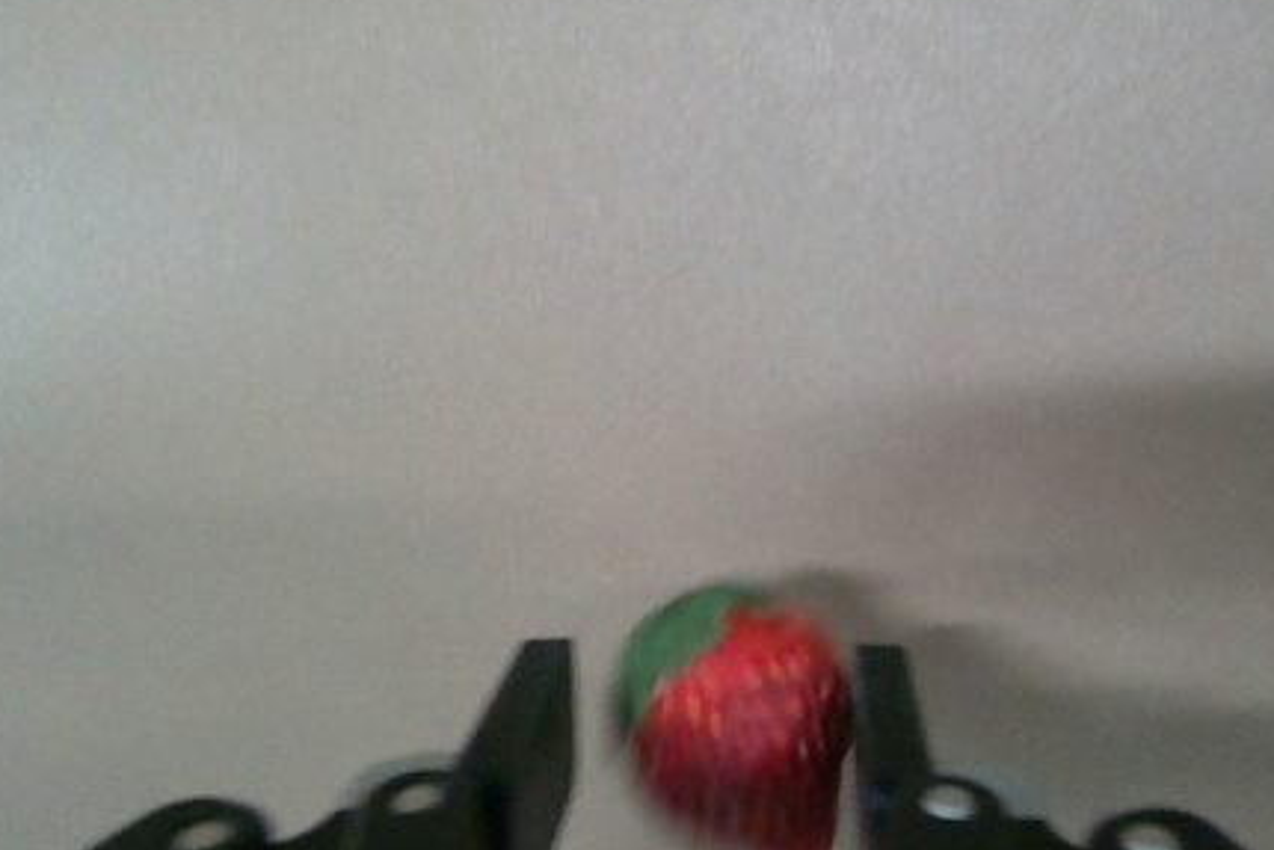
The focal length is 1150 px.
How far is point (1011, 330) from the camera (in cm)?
16.7
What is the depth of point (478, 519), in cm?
19.7
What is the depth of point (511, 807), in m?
0.125
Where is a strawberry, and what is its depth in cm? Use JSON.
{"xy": [736, 688], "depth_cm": 14.2}
